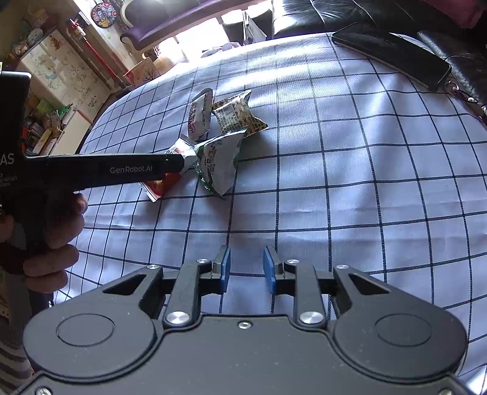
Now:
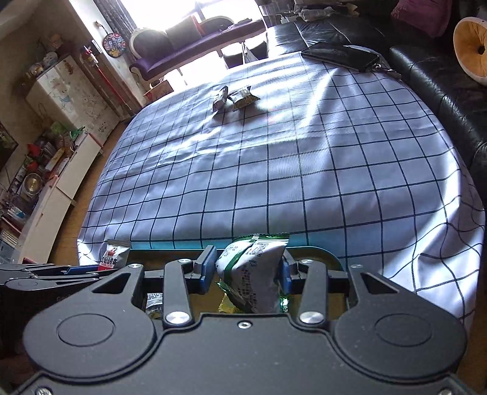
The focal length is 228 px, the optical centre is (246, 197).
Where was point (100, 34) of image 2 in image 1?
[89, 5]
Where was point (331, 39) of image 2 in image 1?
[349, 13]
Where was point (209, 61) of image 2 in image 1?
[209, 27]
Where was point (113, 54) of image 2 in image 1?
[102, 24]
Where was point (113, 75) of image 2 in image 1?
[103, 47]
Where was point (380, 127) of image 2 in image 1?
[462, 226]
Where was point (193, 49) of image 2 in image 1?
[189, 16]
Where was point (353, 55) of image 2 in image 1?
[414, 55]
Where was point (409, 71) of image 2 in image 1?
[441, 65]
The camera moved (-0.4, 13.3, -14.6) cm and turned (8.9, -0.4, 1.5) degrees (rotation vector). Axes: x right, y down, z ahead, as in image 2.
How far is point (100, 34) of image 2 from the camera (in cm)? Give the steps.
Match in image 1: (89, 5)
Lens distortion: too large to triangulate
Depth by eye ≈ 173.3 cm
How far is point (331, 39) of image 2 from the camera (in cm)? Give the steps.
Match in image 1: (349, 13)
Lens distortion: too large to triangulate
Depth by eye ≈ 102.3 cm
